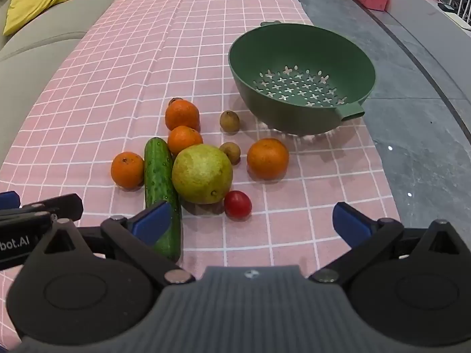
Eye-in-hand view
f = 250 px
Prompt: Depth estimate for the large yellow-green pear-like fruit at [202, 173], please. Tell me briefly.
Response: Around 23.0 centimetres.

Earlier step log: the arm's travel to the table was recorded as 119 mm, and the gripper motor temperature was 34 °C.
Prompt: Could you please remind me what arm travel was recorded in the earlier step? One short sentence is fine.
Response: The recorded arm travel was 119 mm.

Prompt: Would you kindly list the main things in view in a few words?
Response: Colander, cucumber, orange fruits, large yellow-green fruit, small red and brown round items, checked cloth, gripper

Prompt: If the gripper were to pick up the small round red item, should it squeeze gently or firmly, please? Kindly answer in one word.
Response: Gently

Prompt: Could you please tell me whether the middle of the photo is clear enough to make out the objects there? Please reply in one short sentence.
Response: Yes, the middle of the photo is well lit and clear enough to make out the objects.

